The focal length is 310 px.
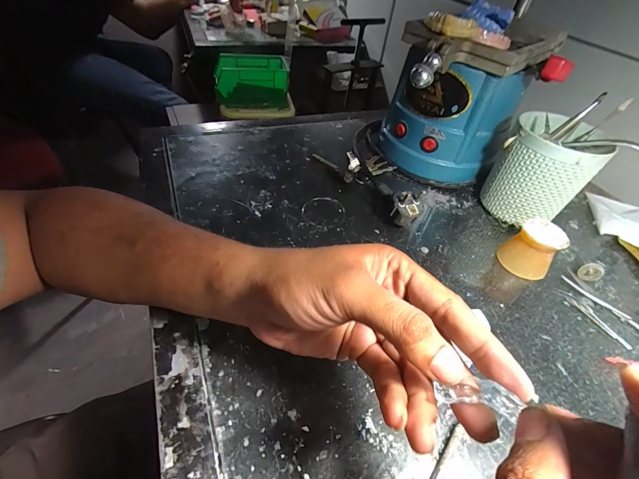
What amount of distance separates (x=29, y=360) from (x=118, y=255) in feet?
3.59

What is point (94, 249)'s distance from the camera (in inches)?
9.29

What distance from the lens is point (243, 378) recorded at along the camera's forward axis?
9.18 inches

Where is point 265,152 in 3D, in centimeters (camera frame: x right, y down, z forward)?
(-7.9, -12.5, 45.1)

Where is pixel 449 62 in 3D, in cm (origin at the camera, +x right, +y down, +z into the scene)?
(14.2, -19.3, 34.2)

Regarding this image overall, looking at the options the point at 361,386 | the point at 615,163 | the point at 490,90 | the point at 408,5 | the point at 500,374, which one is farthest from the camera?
the point at 408,5

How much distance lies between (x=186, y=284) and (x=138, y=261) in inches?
1.66

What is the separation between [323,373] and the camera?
0.792 feet

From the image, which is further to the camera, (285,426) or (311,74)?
(311,74)

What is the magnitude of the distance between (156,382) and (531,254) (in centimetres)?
36.0

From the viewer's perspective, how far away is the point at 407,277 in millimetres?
178

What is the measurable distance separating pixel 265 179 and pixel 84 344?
0.99m

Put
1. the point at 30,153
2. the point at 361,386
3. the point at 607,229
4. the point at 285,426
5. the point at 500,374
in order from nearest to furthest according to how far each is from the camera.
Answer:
the point at 500,374, the point at 285,426, the point at 361,386, the point at 607,229, the point at 30,153

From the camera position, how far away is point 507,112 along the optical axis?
0.38 metres

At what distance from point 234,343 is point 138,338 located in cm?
95.5

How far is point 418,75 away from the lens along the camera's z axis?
1.090 ft

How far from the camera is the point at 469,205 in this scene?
16.18 inches

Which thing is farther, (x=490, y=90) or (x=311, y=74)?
(x=311, y=74)

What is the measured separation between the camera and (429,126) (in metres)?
0.40

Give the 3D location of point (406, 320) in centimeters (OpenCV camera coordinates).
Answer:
(3.9, 3.7, 14.1)

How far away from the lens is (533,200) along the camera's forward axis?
35.8cm

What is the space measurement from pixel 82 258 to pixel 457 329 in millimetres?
267

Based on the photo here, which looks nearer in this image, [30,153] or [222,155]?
[222,155]
